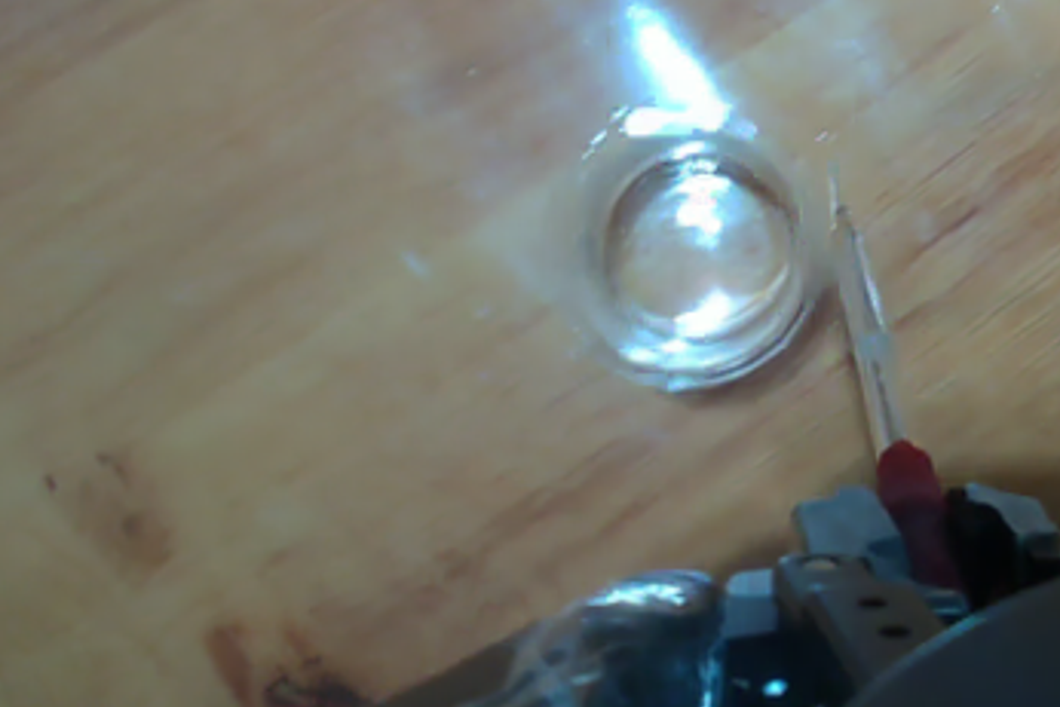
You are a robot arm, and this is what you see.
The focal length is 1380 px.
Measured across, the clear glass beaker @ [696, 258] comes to 8.9 centimetres.
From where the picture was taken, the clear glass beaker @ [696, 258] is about 44.2 centimetres away.
